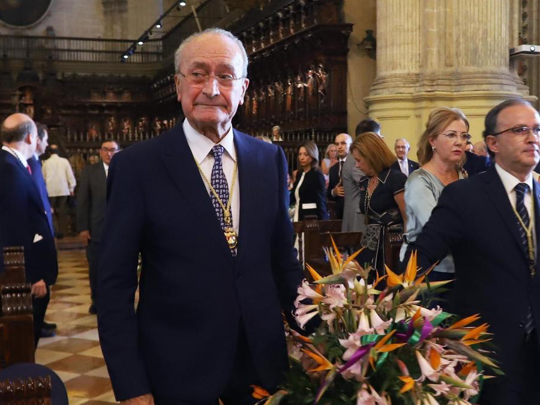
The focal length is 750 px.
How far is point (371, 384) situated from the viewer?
1777 mm

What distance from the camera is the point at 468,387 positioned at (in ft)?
5.69

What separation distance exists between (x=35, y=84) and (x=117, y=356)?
74.4 ft

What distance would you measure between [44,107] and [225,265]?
22.4 m

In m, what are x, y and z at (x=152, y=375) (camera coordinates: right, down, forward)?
(-0.32, 0.47, 2.04)

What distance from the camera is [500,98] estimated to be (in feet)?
34.8

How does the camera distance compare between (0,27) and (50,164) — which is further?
(0,27)

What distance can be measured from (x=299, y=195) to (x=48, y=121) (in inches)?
678

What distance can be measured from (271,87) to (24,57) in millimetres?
12331

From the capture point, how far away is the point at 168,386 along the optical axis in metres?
2.03

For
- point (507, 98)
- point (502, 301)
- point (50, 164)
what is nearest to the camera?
point (502, 301)

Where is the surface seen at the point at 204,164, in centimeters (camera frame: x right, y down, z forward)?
(-18, -11, 214)

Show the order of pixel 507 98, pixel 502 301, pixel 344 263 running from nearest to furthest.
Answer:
pixel 344 263, pixel 502 301, pixel 507 98

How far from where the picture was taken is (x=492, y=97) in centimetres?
1057

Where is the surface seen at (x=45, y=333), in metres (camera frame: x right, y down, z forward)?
(-2.03, 1.19, 6.92)

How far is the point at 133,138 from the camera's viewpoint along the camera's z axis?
78.1 feet

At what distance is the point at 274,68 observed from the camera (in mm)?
16507

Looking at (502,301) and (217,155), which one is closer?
(217,155)

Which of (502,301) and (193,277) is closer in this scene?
(193,277)

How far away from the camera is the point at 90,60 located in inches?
1049

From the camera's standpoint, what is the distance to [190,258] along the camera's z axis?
79.9 inches

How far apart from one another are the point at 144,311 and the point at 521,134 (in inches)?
57.4

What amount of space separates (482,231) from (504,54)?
29.4 ft
